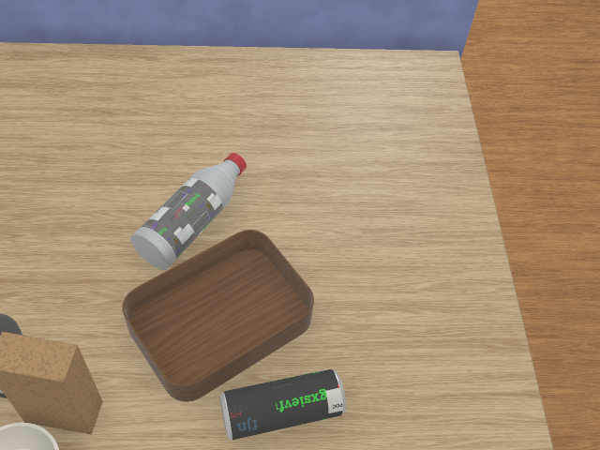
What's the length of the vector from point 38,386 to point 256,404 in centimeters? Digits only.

22.3

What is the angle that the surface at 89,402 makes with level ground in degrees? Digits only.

90

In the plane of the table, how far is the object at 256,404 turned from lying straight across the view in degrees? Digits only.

14

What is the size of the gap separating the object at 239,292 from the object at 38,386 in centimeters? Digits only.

6.5

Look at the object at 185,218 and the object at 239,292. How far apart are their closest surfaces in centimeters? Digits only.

1.6

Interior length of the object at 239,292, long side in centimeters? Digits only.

19.8

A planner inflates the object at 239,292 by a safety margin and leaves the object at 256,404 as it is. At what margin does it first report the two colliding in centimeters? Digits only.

1.9

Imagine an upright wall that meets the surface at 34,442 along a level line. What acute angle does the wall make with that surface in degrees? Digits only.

46

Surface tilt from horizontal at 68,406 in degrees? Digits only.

90

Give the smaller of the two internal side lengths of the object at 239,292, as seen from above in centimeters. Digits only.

14.1

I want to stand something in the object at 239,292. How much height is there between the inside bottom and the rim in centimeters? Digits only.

4.4

